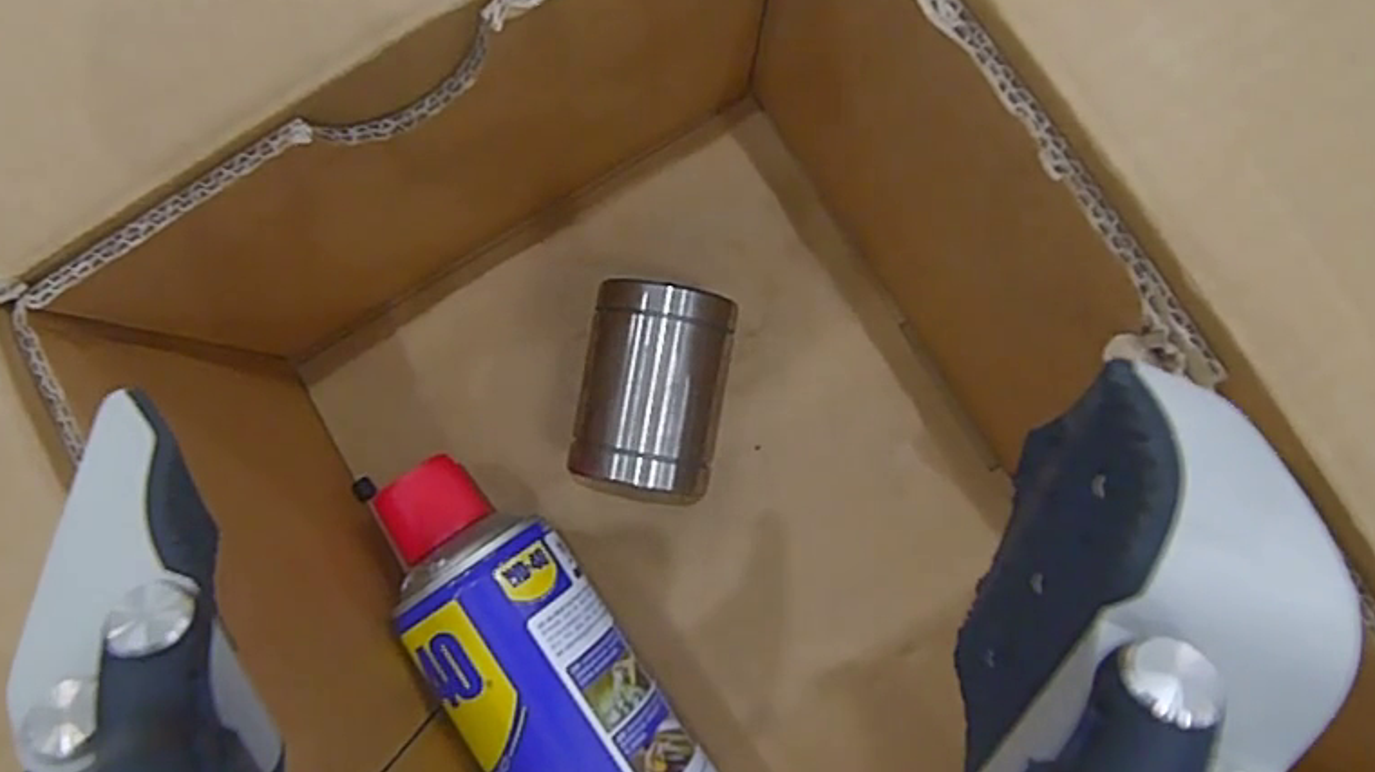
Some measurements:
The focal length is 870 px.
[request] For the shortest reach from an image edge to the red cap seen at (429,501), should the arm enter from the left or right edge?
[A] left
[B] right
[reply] A
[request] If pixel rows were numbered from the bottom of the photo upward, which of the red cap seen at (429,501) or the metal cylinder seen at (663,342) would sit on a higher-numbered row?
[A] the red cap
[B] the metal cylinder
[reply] B
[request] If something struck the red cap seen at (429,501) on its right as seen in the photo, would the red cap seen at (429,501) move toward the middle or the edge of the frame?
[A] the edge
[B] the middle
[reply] A
